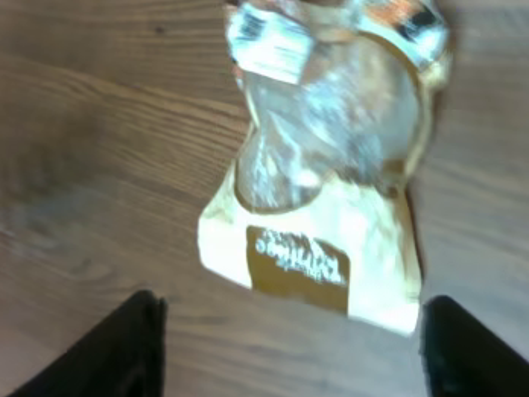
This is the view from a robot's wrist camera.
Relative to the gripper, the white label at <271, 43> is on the left.
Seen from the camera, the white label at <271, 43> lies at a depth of 27 centimetres.
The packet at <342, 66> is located 20 centimetres from the end effector's fingertips.
